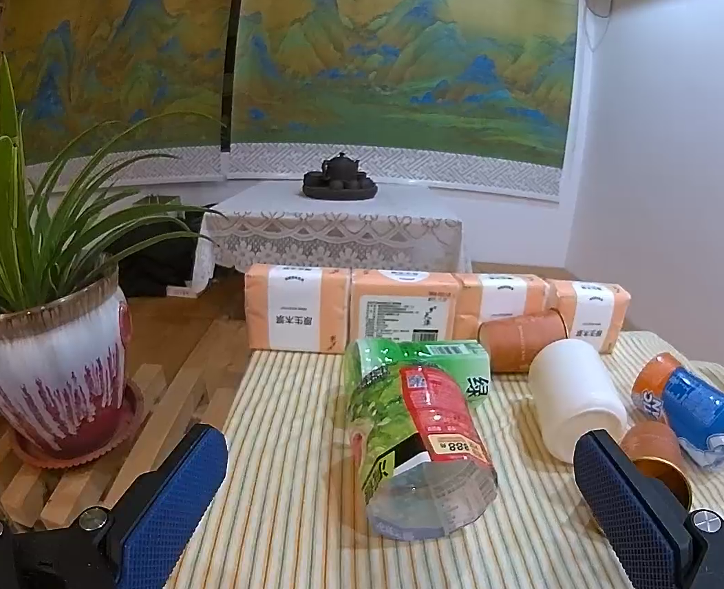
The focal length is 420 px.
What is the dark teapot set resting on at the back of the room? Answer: A table with a white lace cloth
Camera-to-point at (422, 439) range? Answer: 22.5 cm.
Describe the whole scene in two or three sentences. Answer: A table covered with a striped cloth holds a row of orange and white packs, a green and red package, and several containers lying on their sides. A potted plant with long green leaves stands on the left, and two blue and black gripper fingers reach in from the bottom. In the background, a dark teapot set sits on a table with a white lace cloth, in front of large landscape paintings on the wall.
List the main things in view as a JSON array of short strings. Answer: ["potted plant", "orange and white packs", "green and red package", "white container", "reddish-brown cups", "blue and orange package", "striped cloth", "teapot set", "lace tablecloth", "landscape paintings", "gripper fingers"]
